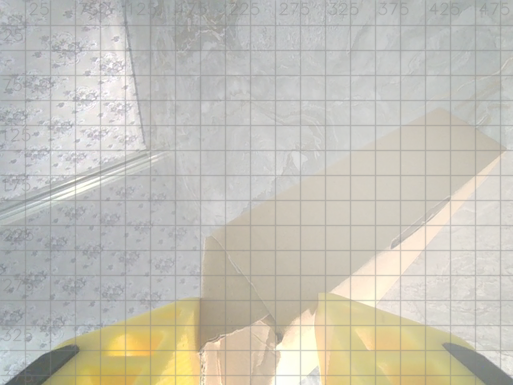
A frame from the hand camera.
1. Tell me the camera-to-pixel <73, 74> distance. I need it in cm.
57.5 cm
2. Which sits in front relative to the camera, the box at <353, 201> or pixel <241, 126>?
the box at <353, 201>
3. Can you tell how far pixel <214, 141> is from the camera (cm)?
42.9 cm
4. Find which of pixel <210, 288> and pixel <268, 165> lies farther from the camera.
pixel <268, 165>
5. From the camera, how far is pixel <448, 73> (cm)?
15.1 cm
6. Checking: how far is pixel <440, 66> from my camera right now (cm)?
15.4 cm
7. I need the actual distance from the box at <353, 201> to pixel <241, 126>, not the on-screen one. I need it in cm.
25.0 cm
